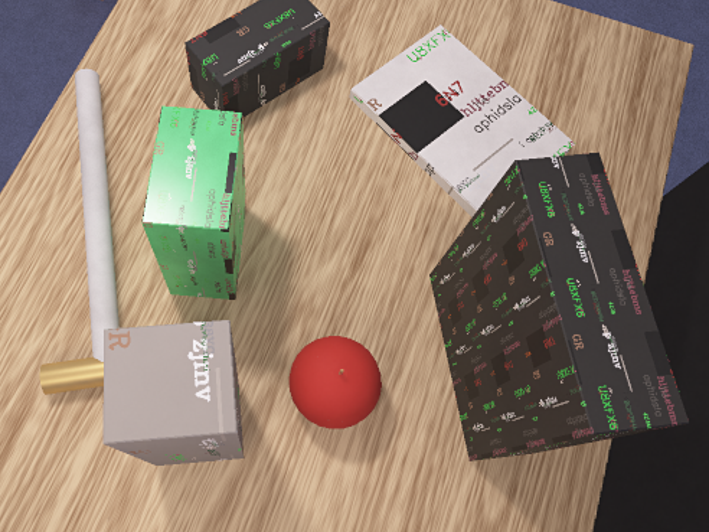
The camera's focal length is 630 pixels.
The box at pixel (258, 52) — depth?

23.4 inches.

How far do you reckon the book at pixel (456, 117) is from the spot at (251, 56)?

8.6 inches.

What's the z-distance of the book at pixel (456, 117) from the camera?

26.1 inches.

